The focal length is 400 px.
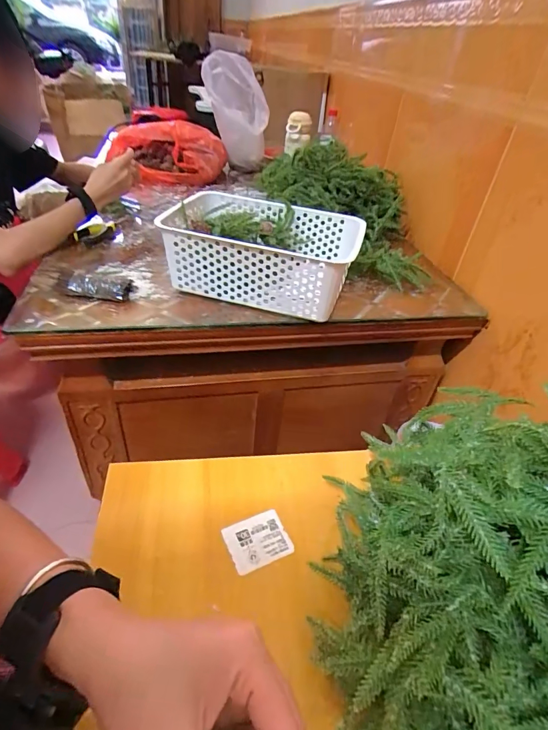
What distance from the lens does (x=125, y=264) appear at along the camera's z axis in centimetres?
76.2

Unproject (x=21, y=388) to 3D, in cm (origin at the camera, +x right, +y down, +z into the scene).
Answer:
(-85.4, 8.0, 136.5)

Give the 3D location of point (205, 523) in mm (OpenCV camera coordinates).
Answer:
(-69, 158, 401)

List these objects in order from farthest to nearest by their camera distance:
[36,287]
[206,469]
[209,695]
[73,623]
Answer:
[36,287] > [206,469] > [73,623] > [209,695]

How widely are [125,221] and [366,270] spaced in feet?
1.81

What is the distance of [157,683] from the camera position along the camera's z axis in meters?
0.18

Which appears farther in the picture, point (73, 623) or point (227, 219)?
point (227, 219)

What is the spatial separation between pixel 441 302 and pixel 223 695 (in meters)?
0.73

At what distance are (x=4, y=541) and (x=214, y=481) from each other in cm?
20.4

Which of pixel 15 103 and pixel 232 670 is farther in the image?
pixel 15 103

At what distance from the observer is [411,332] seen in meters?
0.74

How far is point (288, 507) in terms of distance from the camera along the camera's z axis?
0.42 metres

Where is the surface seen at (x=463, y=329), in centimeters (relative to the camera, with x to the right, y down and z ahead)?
(35.2, -6.6, 75.2)

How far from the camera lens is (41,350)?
60.3 centimetres

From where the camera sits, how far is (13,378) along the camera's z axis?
1.35m

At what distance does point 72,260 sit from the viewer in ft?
2.47

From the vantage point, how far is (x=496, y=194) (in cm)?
75.6

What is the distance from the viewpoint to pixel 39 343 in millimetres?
593

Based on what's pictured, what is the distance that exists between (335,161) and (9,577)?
1.04 metres

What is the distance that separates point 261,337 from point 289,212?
259 millimetres

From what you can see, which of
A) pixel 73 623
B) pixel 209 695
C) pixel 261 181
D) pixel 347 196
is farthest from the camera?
pixel 261 181

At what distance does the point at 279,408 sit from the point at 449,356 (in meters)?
0.36

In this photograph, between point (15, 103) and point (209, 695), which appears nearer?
point (209, 695)
